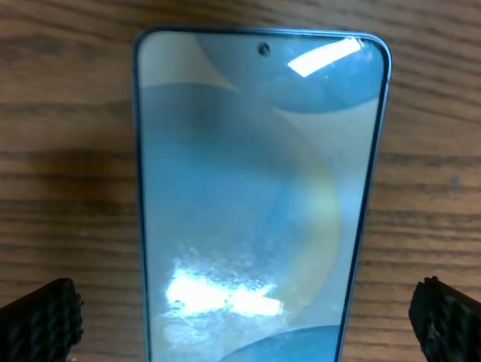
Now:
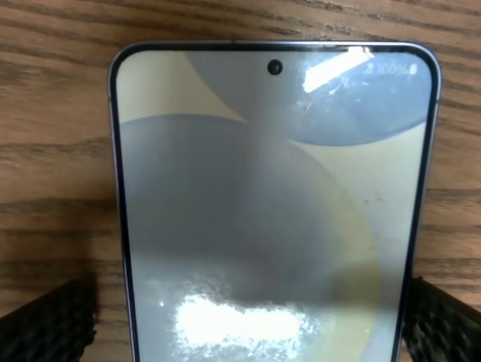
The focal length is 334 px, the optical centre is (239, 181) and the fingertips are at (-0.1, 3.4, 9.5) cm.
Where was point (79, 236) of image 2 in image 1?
[101, 182]
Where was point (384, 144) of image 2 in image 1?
[345, 113]
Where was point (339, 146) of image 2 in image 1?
[311, 113]
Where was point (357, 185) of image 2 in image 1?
[324, 145]
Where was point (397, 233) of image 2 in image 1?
[354, 184]
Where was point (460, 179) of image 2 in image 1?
[407, 147]
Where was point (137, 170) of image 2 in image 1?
[153, 127]
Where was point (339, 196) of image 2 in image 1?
[310, 153]
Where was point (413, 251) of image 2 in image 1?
[367, 200]
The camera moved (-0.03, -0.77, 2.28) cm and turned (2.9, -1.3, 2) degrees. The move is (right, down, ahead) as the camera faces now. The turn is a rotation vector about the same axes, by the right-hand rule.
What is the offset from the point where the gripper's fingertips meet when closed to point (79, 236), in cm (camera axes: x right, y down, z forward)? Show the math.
In image 1: (101, 182)
Lens distortion: small
Corrected for the turn = (101, 182) rotated by (-2.9, 1.3, -2) degrees = (110, 203)
Parallax in y = 203 - 236 = -33 px
Pixels from centre = 203 - 181 = 22 px
Depth = (focal length * move down - pixels from centre * move ahead) / parallax = (334 * (-0.77) - 22 * 2.28) / (-33) = (-257.18 - 50.16) / (-33) = -307.34 / (-33) = 9.3 cm
Right of the camera = (x - centre x) * depth / focal length = (79 - 239) * 9.3 / 334 = -4.5 cm
Down from the camera = (y - centre y) * depth / focal length = (236 - 181) * 9.3 / 334 = 1.5 cm
Offset = (right, down, depth) - fingertips = (-4.5, 1.5, 9.3) - (-0.1, 3.4, 9.5) = (-4.4, -1.9, -0.2) cm
Would closing now pinch that exact spot? maybe
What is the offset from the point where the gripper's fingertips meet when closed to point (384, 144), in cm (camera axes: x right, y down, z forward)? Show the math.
In image 1: (345, 113)
Lens distortion: small
Corrected for the turn = (345, 113) rotated by (-2.9, 1.3, -2) degrees = (350, 126)
Parallax in x = 350 - 384 = -34 px
Pixels from centre = 350 - 239 = 111 px
Depth = (focal length * move right - pixels from centre * move ahead) / parallax = (334 * (-0.03) - 111 * 2.28) / (-34) = (-10.02 - 253.08) / (-34) = -263.1 / (-34) = 7.7 cm
Right of the camera = (x - centre x) * depth / focal length = (384 - 239) * 7.7 / 334 = 3.3 cm
Down from the camera = (y - centre y) * depth / focal length = (144 - 181) * 7.7 / 334 = -0.9 cm
Offset = (right, down, depth) - fingertips = (3.3, -0.9, 7.7) - (-0.1, 3.4, 9.5) = (3.4, -4.3, -1.8) cm
Would closing now pinch that exact spot? no
